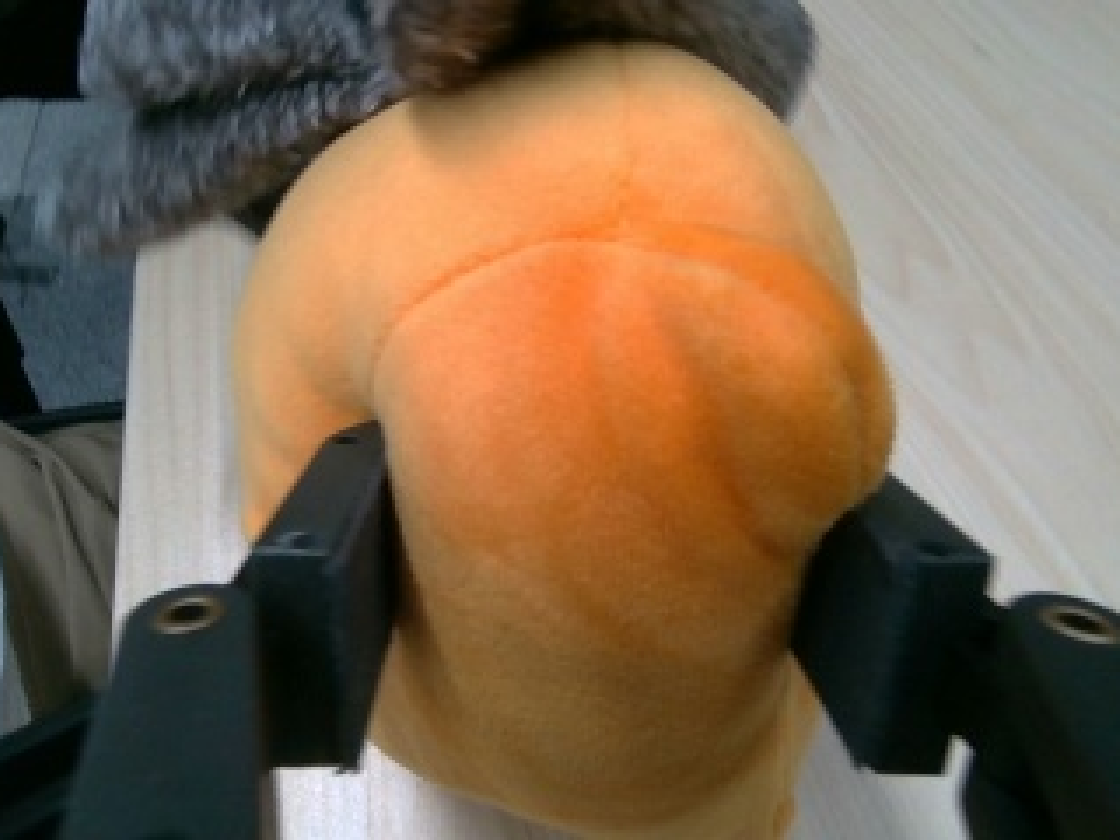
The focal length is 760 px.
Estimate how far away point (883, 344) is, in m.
0.227
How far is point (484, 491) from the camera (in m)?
0.072
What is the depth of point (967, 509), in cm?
19.5
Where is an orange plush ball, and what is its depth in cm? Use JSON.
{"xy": [589, 435], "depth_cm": 7.0}
